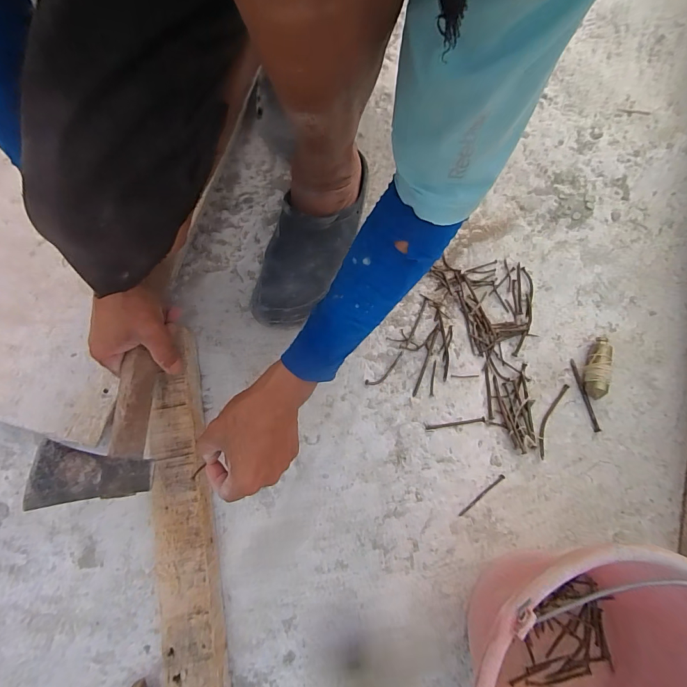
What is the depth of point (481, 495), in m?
0.447
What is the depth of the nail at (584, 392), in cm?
47.7
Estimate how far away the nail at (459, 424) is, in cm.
46.8
